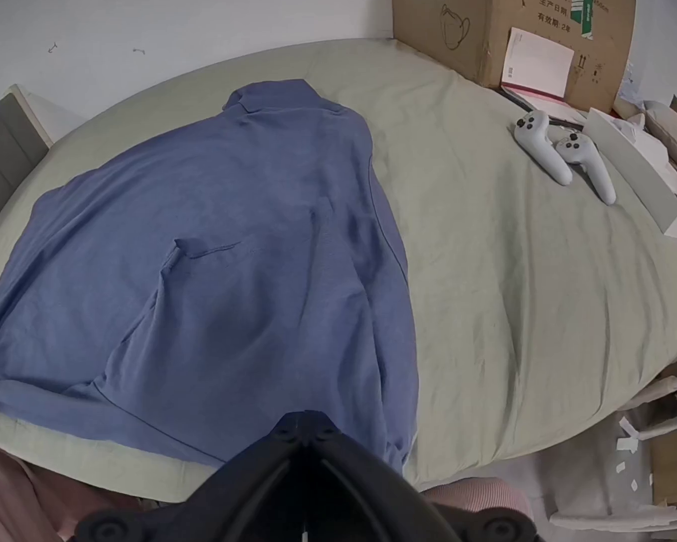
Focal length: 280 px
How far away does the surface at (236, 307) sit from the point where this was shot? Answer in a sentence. I'd say 19.3 cm.
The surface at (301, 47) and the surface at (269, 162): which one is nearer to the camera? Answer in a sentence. Pretty sure it's the surface at (269, 162).
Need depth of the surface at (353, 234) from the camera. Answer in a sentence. The camera is 23.0 cm from the surface at (353, 234).
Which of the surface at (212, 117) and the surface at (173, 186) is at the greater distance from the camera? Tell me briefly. Farther: the surface at (212, 117)
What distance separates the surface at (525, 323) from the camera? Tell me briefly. 18.5 cm from the camera.
